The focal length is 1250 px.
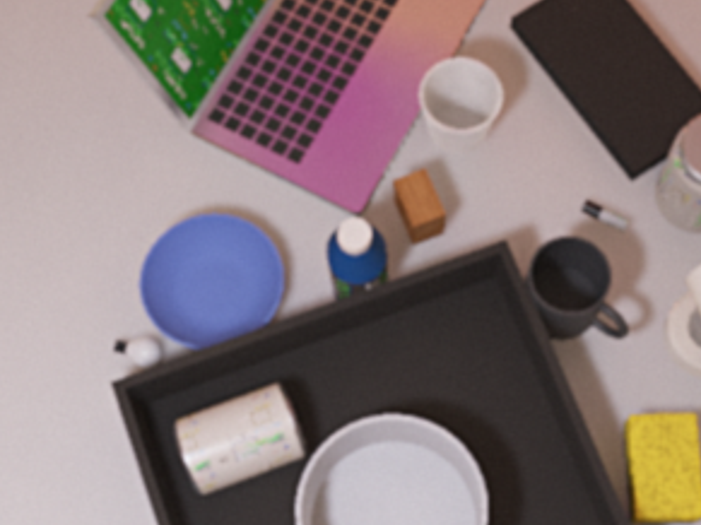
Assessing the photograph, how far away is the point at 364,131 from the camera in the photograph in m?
1.328

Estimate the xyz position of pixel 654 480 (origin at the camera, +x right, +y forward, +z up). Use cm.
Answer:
(28.9, 116.4, -20.7)

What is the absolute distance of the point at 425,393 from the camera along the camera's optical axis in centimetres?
123.7

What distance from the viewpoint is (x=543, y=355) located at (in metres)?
1.176

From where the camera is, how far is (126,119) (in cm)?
135.8

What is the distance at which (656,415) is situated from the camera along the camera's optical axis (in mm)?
1185

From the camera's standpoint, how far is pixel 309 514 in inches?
46.57

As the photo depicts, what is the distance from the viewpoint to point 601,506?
1.157m

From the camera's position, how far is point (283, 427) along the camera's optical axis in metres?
1.160

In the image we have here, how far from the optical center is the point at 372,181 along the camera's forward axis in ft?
4.291

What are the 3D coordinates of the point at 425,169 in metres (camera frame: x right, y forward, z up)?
(0.076, 1.263, 0.093)
